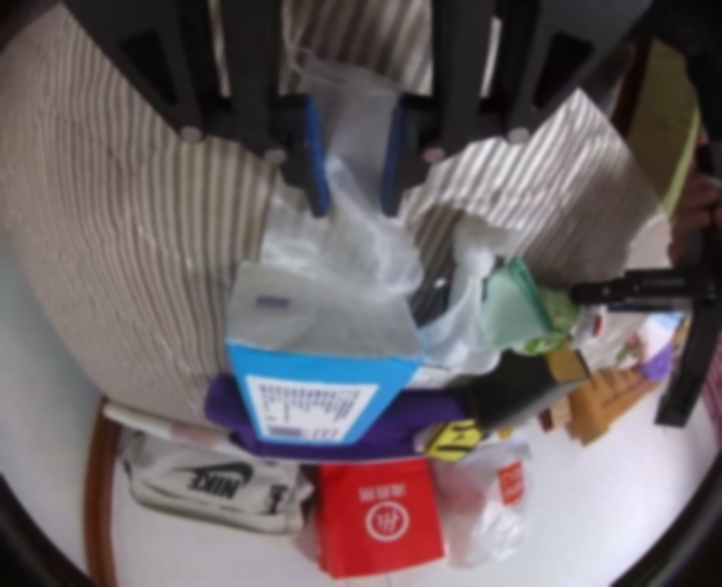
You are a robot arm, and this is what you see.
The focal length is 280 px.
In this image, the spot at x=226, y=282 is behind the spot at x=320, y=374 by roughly 1.5 inches.
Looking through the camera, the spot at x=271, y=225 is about 5.2 inches away.
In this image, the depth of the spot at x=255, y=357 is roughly 4.2 inches.
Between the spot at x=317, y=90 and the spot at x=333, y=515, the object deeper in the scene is the spot at x=333, y=515.
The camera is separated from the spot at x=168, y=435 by 12.7 inches.
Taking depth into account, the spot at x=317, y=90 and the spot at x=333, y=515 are 22.3 inches apart.
